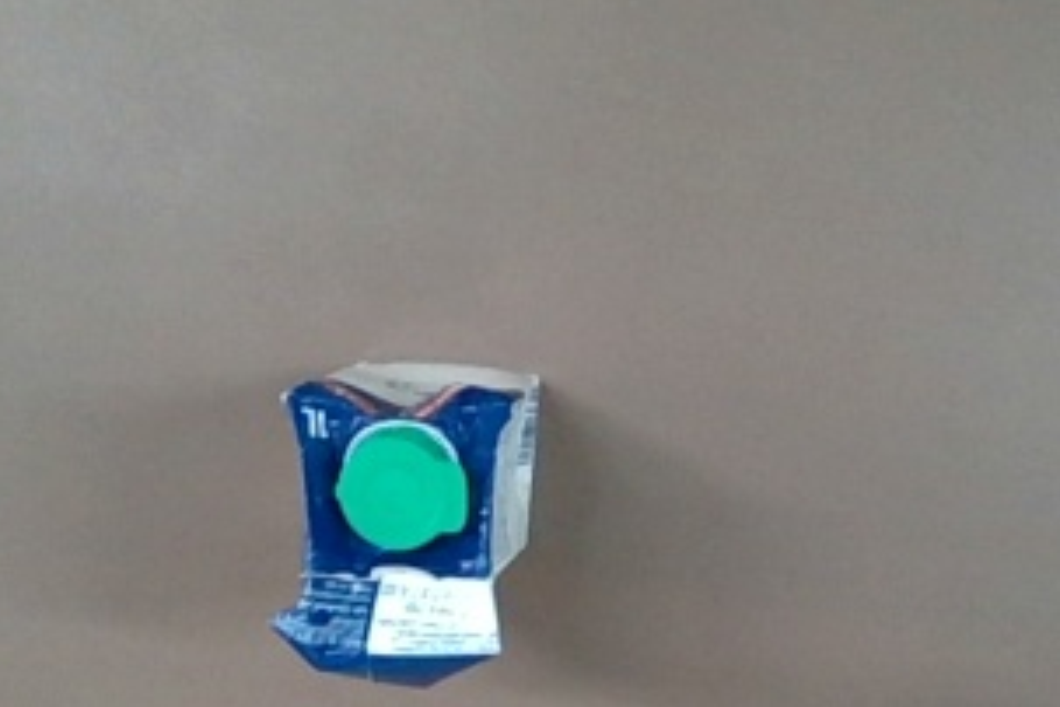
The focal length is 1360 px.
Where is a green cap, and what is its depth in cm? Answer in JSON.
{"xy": [404, 491], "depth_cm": 34.4}
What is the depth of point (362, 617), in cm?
35.6
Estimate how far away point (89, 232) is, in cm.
53.9
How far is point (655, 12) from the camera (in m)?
0.520
